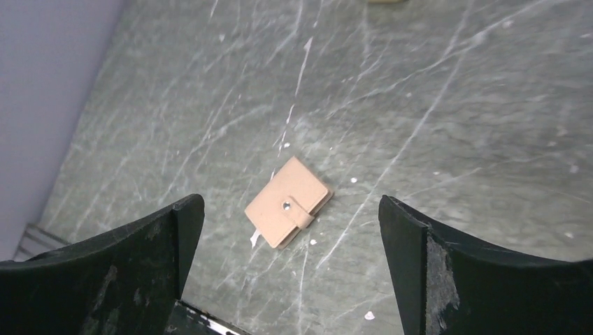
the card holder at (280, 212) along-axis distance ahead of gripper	0.13 meters.
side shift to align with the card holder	Left: 0.02 meters.
